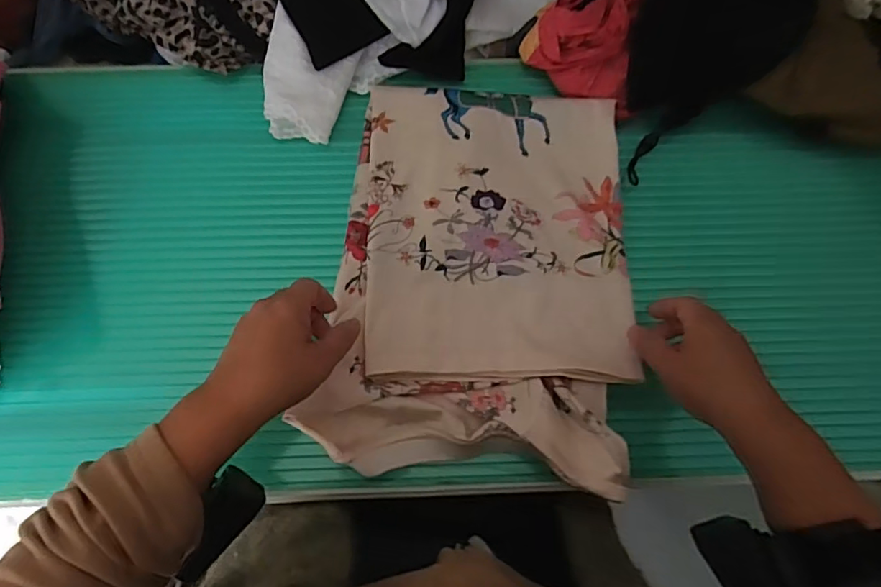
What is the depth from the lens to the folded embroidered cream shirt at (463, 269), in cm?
48.8
